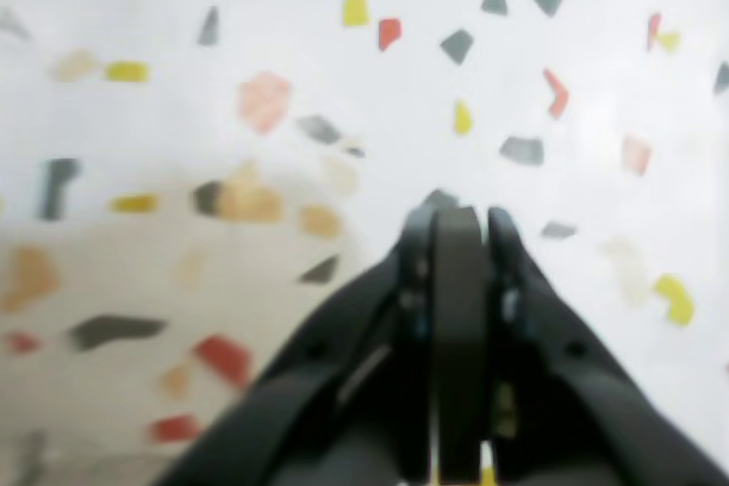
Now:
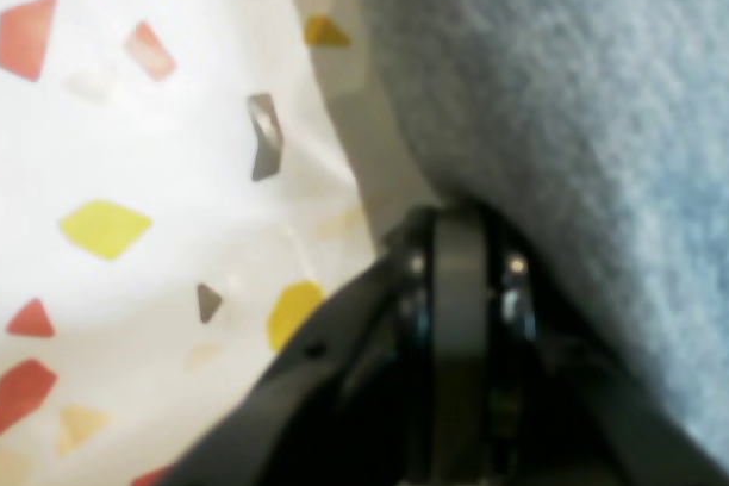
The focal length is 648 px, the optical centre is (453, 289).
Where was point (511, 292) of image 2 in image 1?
moved
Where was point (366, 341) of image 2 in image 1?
on the gripper
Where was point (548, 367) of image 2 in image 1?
on the gripper
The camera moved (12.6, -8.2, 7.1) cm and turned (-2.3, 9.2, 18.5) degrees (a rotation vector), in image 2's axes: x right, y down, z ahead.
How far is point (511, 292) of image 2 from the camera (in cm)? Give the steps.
Same point in image 1: it moved, so can't triangulate
Depth ≈ 9.7 cm
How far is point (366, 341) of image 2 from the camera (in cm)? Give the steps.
Same point in image 1: it moves with the camera, so can't triangulate
Depth ≈ 9.2 cm
